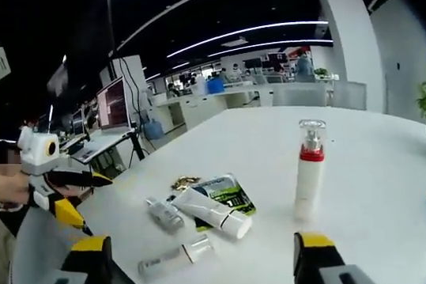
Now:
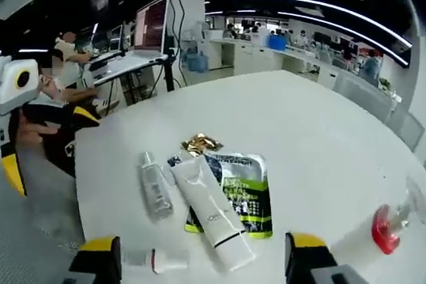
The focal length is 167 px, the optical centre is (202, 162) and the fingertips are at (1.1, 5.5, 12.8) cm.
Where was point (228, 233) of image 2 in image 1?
[224, 216]
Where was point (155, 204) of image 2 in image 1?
[169, 221]
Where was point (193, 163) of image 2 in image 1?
[185, 193]
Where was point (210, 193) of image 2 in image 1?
[204, 202]
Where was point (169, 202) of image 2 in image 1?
[179, 217]
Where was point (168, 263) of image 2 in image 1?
[196, 249]
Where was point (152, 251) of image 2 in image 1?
[182, 246]
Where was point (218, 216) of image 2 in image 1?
[214, 212]
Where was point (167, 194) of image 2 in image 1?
[176, 213]
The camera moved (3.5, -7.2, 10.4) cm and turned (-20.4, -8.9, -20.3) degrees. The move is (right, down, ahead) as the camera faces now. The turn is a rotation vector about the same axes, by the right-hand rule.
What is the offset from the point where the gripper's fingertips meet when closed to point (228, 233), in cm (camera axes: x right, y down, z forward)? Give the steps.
In image 1: (224, 216)
Lens distortion: small
Without the rotation = (224, 216) rotated by (20.4, 8.9, 20.3) degrees = (239, 165)
Shift in y = 165 - 233 = -68 px
Pixels from centre = 165 - 162 = 3 px
Depth = (focal length * move down - pixels from centre * move ahead) / shift = (167 * (-7.2) - 3 * 10.4) / (-68) = (-1202.4 - 31.2) / (-68) = -1233.6 / (-68) = 18.1 cm
Right of the camera: about 3.1 cm
Down from the camera: about 8.4 cm
From the fingertips = (right, down, depth) - fingertips = (3.1, 8.4, 18.1) - (1.1, 5.5, 12.8) = (2.0, 2.9, 5.3) cm
Between the fingers? no
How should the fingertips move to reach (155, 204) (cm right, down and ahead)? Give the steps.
In image 1: (169, 221)
Lens distortion: small
Without the rotation = (169, 221) rotated by (20.4, 8.9, 20.3) degrees = (189, 150)
Shift in y = 150 - 204 = -54 px
Pixels from centre = 150 - 162 = -12 px
Depth = (focal length * move down - pixels from centre * move ahead) / shift = (167 * (-7.2) - (-12) * 10.4) / (-54) = (-1202.4 - (-124.8)) / (-54) = -1077.6 / (-54) = 20.0 cm
Right of the camera: about -6.0 cm
Down from the camera: about 5.3 cm
From the fingertips = (right, down, depth) - fingertips = (-6.0, 5.3, 20.0) - (1.1, 5.5, 12.8) = (-7.1, -0.2, 7.2) cm
Between the fingers? no
